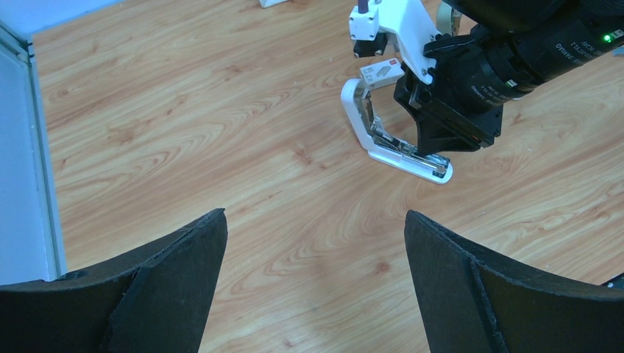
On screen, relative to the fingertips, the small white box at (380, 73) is higher.
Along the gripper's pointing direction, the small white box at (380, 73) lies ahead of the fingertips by 30.4 cm.
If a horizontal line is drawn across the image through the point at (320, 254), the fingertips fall above it.
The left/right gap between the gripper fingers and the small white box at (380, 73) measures 8.5 cm to the right.
